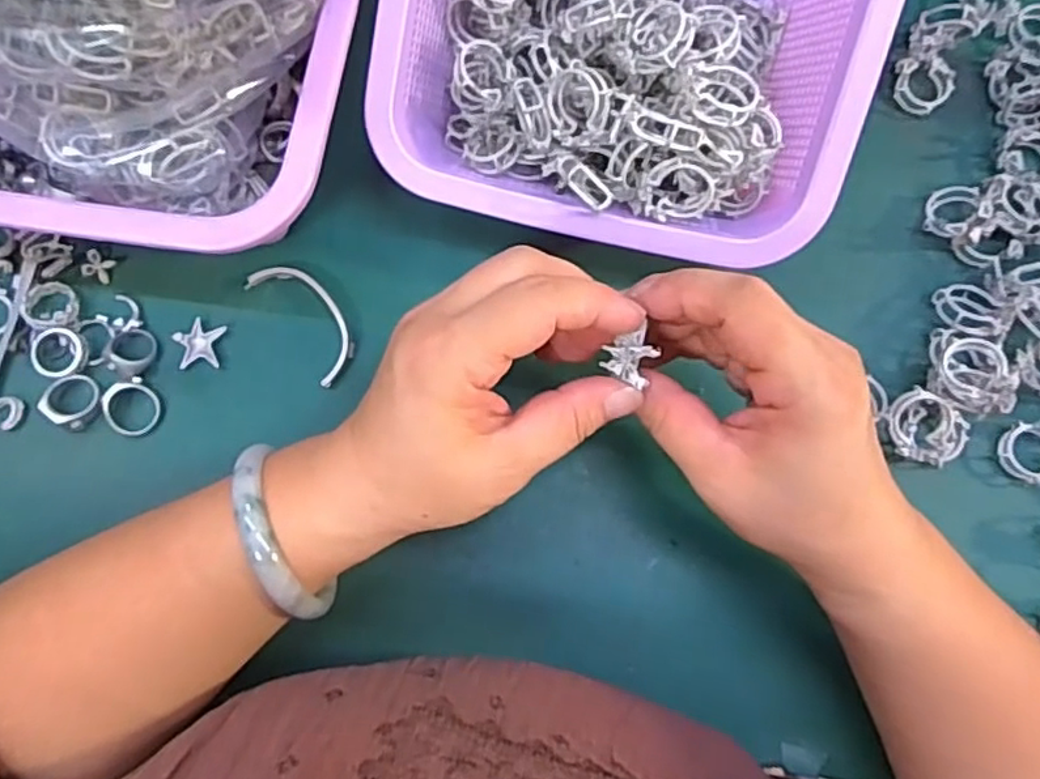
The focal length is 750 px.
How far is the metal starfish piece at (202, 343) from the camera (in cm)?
35.1
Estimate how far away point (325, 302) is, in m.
0.345
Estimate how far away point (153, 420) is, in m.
0.337
